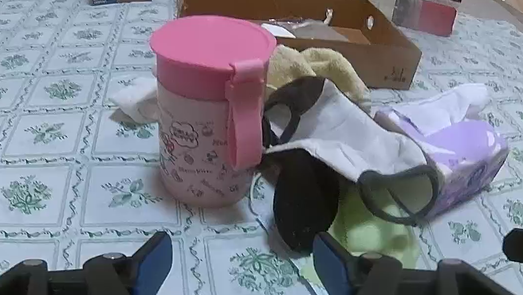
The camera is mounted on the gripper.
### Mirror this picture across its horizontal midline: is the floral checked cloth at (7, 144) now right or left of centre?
left

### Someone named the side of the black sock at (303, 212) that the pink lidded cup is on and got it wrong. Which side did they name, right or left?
right

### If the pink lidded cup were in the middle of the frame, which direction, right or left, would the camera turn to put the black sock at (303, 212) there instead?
right

